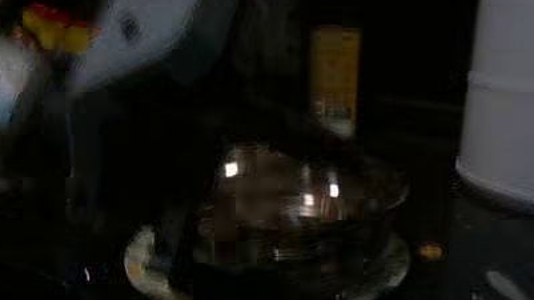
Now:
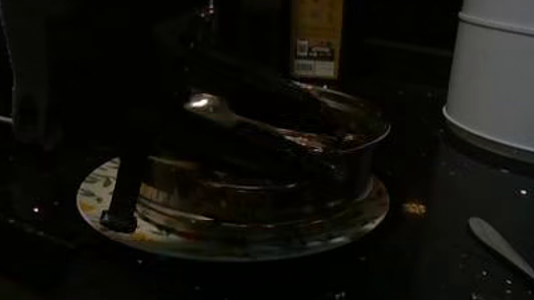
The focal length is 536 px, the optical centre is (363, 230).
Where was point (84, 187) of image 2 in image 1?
[130, 252]
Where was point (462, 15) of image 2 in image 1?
[471, 79]
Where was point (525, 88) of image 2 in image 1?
[533, 143]
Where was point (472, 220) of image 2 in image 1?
[489, 274]
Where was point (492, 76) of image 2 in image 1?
[501, 133]
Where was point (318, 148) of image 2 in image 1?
[343, 211]
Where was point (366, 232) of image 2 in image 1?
[390, 290]
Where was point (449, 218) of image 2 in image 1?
[466, 270]
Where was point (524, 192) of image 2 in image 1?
out of view
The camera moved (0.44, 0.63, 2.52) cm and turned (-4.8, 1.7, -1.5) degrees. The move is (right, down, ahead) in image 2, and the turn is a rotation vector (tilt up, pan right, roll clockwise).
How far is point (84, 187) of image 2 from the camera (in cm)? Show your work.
Match in image 1: (130, 252)
Lens distortion: small
With the camera's turn undone = (130, 252) rotated by (4.8, -1.7, 1.5) degrees = (111, 201)
Parallax in x = 111 - 84 = 27 px
Pixels from centre = 111 - 363 = -252 px
Depth = (focal length · move right - pixels from centre · move ahead) / parallax = (536 · 0.44 - (-252) · 2.52) / 27 = (235.84 - (-635.04)) / 27 = 870.88 / 27 = 32.3 cm
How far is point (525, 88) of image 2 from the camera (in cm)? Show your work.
Match in image 1: (533, 143)
Lens distortion: small
With the camera's turn undone = (533, 143) rotated by (4.8, -1.7, 1.5) degrees = (521, 102)
Parallax in y = 102 - 88 = 14 px
Pixels from centre = 102 - 230 = -128 px
Depth = (focal length · move down - pixels from centre · move ahead) / parallax = (536 · 0.63 - (-128) · 2.52) / 14 = (337.68 - (-322.56)) / 14 = 660.24 / 14 = 47.2 cm
